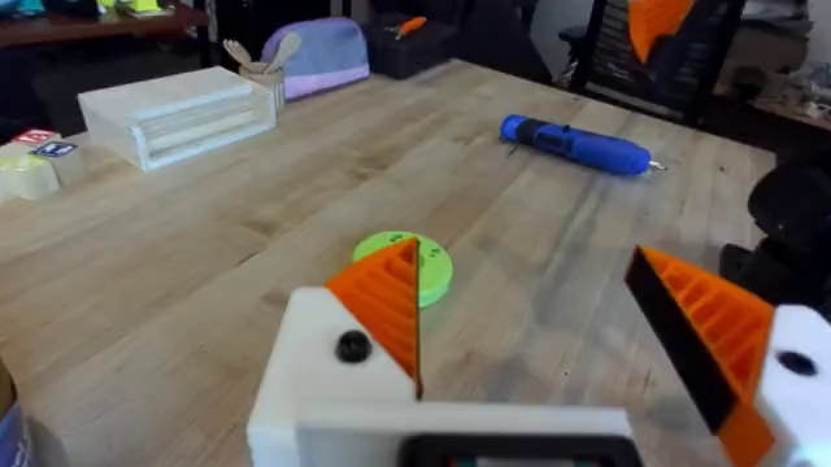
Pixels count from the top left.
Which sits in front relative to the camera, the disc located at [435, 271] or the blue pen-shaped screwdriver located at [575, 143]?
the disc
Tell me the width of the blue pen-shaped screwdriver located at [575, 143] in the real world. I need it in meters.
about 0.045 m
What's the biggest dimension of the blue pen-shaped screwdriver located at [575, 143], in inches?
about 9.5 in
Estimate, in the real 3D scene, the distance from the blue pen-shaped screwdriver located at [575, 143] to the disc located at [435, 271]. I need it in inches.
about 14.3 in
